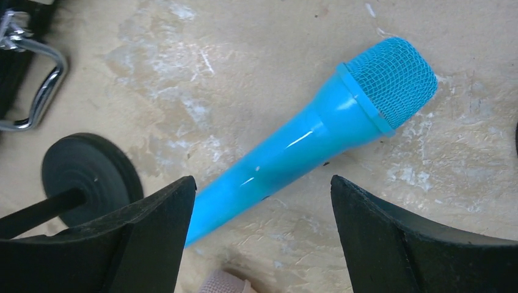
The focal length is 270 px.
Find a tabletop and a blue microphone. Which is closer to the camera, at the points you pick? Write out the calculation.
Tabletop: pixel (244, 55), depth: about 18.7 cm
Blue microphone: pixel (293, 146), depth: about 15.6 cm
Depths: 15.6 < 18.7
Closer to the camera: blue microphone
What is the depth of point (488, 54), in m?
0.149
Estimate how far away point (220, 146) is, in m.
0.212
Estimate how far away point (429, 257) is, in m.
0.062
